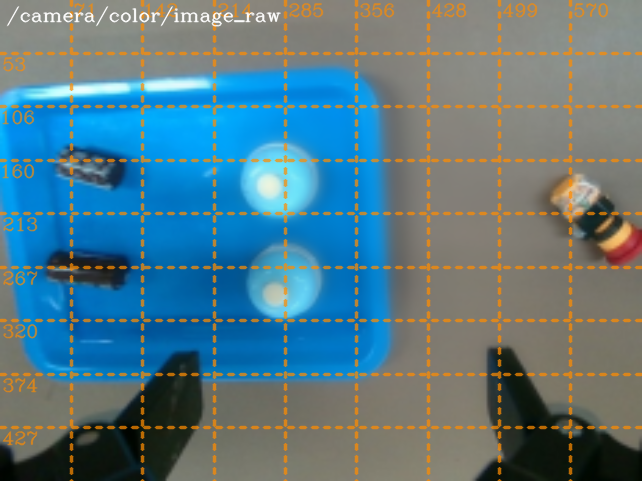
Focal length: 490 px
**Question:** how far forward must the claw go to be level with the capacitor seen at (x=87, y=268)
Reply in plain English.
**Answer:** In the gripper's forward direction, the gap from the tips to the capacitor seen at (x=87, y=268) measures 10.2 inches.

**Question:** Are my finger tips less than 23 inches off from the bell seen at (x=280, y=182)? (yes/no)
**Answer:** yes

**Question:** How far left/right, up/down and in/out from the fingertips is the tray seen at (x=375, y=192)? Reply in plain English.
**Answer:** The fingertips will meet the tray seen at (x=375, y=192) after a gripper-frame move of 0.5 inches right, 0.9 inches up and 9.2 inches forward.

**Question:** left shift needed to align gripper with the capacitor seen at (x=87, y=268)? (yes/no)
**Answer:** yes

